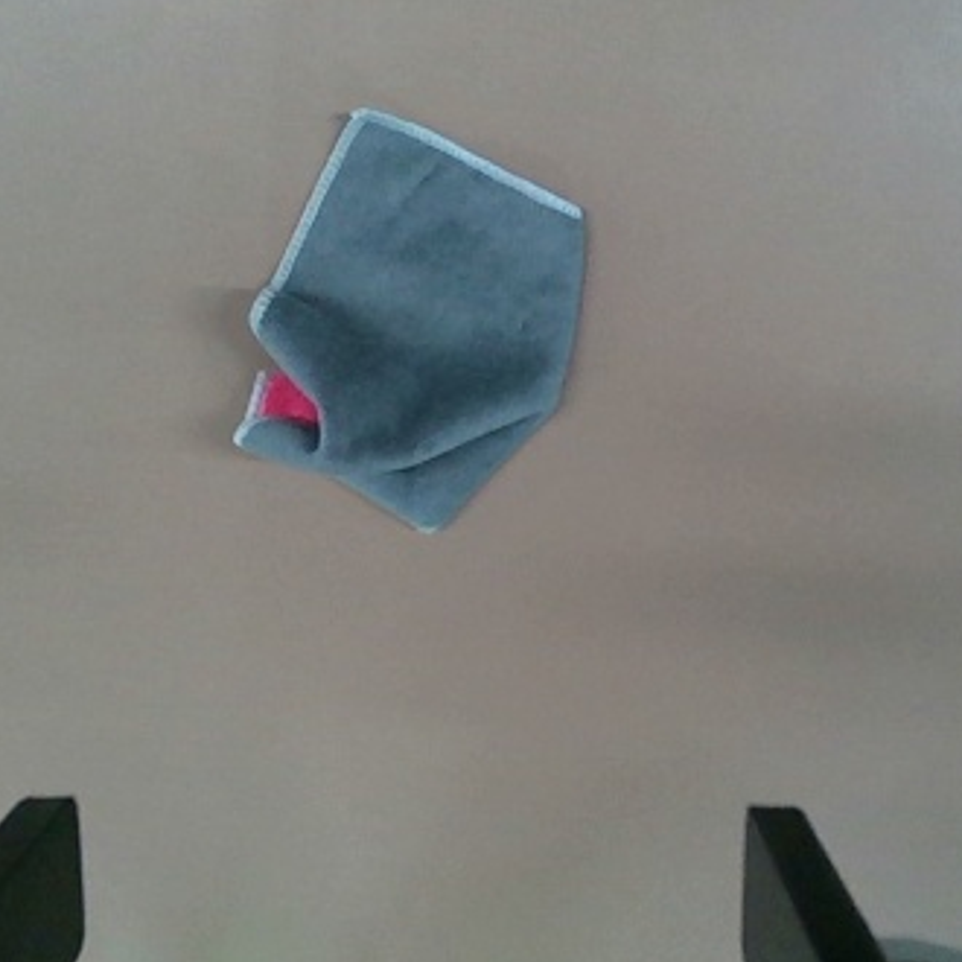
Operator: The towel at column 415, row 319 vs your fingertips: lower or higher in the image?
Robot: higher
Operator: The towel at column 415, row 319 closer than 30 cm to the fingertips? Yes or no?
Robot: no
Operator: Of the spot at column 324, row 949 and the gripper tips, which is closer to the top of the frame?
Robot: the gripper tips
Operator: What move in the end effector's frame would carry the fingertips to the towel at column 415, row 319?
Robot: 2.6 cm to the left, then 6.2 cm up, then 41.6 cm forward
